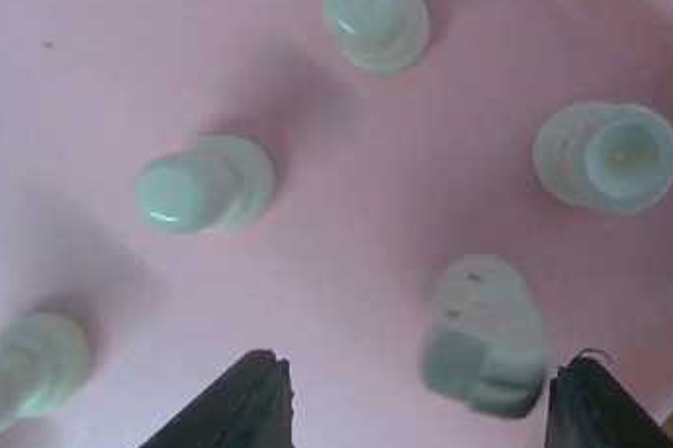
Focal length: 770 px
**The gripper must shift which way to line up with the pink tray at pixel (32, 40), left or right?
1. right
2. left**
2

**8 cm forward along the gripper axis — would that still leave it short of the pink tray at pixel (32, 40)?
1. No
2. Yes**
1

